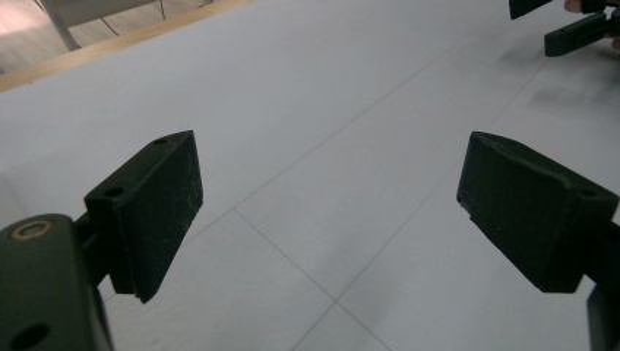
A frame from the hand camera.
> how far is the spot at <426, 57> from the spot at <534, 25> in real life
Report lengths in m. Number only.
0.182
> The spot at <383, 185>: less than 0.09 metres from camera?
Nope.
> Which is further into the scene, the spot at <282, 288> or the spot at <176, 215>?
spot at <282, 288>
